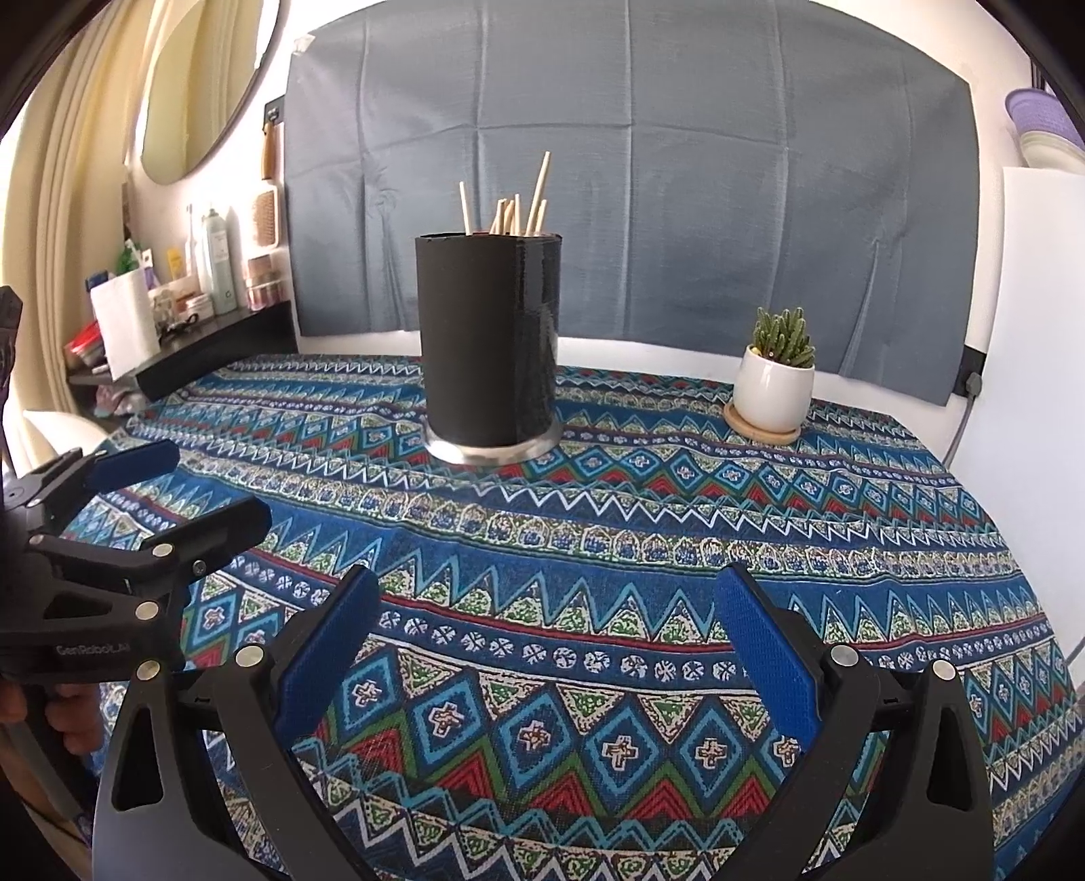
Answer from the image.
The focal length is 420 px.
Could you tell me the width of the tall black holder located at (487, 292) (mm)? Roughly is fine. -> 97 millimetres
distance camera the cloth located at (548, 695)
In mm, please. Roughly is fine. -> 154 millimetres
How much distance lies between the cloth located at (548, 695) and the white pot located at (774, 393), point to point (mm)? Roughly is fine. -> 307 millimetres
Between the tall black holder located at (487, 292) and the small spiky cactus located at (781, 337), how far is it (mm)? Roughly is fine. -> 258 millimetres
